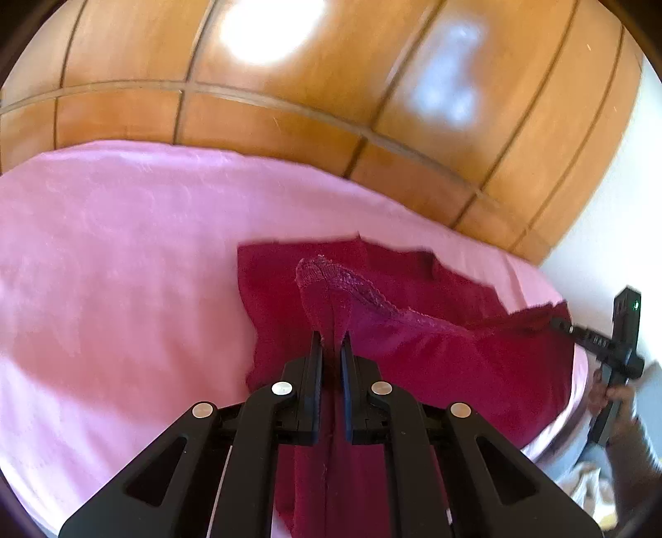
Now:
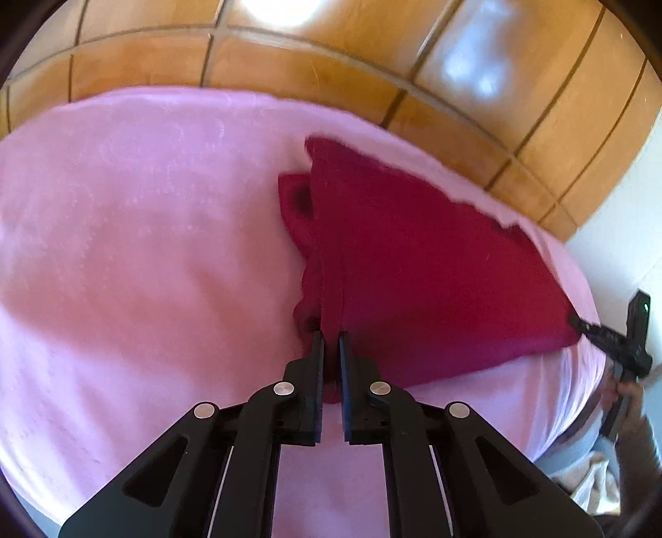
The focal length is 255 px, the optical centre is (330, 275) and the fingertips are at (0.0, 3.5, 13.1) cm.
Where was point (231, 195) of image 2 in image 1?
[196, 269]
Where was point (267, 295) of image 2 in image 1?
[225, 364]
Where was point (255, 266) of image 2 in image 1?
[217, 337]
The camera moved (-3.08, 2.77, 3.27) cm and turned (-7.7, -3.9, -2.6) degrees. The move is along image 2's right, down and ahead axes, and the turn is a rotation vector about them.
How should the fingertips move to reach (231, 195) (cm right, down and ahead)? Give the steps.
In image 1: (196, 269)
Lens distortion: too large to triangulate
Estimated depth: about 20.5 cm
Right of the camera: about -8.7 cm
Down from the camera: about -7.0 cm
From the fingertips = (right, down, depth) - fingertips = (-8.7, -7.0, 20.5) - (0.0, 3.5, 13.1) = (-8.7, -10.5, 7.4) cm
Between the fingers? no
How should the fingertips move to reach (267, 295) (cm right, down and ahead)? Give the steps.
In image 1: (225, 364)
Lens distortion: too large to triangulate
Estimated depth: about 16.5 cm
Right of the camera: about -4.2 cm
Down from the camera: about 1.4 cm
From the fingertips = (right, down, depth) - fingertips = (-4.2, 1.4, 16.5) - (0.0, 3.5, 13.1) = (-4.2, -2.1, 3.4) cm
Between the fingers? no
